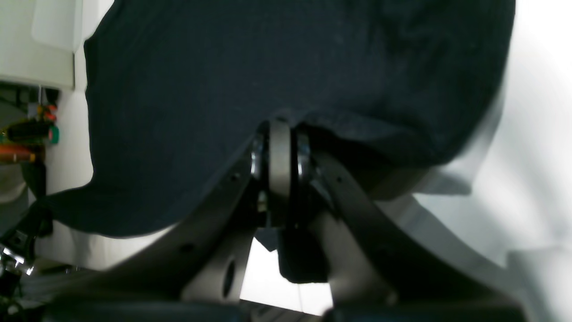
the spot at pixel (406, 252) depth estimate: 5.7 cm
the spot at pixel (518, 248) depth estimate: 12.8 cm
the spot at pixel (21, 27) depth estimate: 57.5 cm
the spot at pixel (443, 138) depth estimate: 13.4 cm
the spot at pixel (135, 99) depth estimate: 39.8 cm
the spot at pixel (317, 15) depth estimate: 19.3 cm
